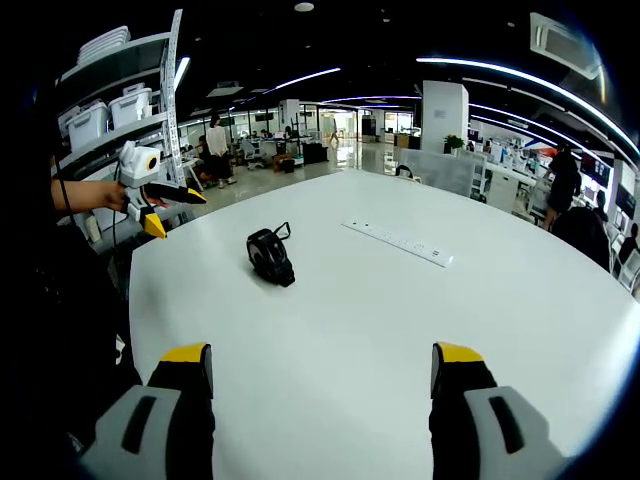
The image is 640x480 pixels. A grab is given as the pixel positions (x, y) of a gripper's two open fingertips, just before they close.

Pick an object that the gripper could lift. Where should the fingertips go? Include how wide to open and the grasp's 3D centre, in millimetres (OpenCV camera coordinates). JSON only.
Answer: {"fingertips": [[244, 254], [290, 245]], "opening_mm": 86, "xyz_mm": [-103, 6, 375]}

